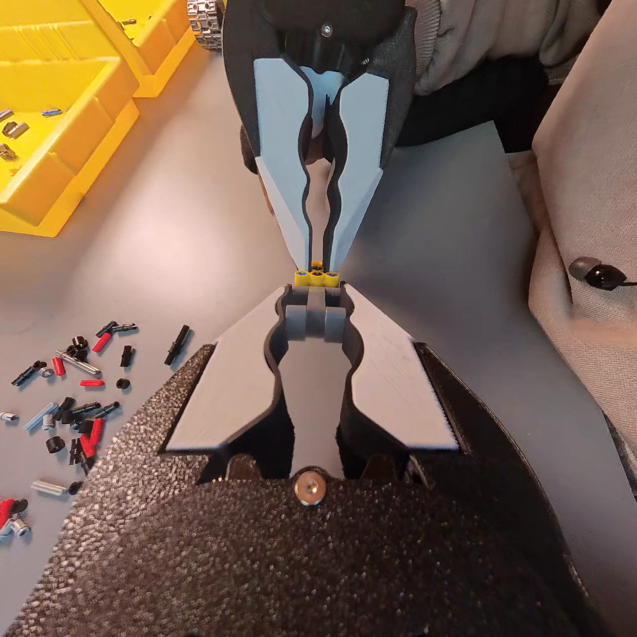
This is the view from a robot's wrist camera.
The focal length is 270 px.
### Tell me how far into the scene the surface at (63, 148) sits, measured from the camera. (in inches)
It's about 9.4 inches away.

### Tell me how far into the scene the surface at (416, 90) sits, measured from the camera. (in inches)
It's about 9.1 inches away.

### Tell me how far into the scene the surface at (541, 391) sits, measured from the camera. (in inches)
It's about 6.2 inches away.

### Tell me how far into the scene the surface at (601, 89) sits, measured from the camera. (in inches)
It's about 5.6 inches away.

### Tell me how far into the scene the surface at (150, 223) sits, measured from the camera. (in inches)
It's about 10.0 inches away.

